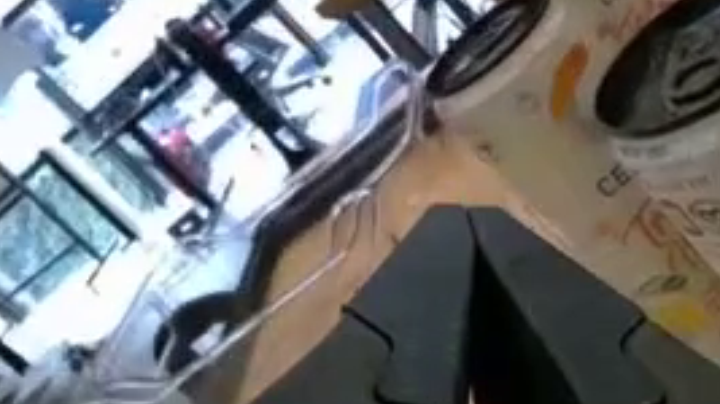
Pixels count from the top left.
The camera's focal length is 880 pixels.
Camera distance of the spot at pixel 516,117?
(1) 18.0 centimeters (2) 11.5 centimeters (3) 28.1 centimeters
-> (3)
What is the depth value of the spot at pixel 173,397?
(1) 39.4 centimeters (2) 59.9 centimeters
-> (2)
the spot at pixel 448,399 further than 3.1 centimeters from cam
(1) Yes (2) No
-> (1)
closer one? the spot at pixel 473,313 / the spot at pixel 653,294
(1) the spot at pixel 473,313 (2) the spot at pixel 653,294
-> (1)
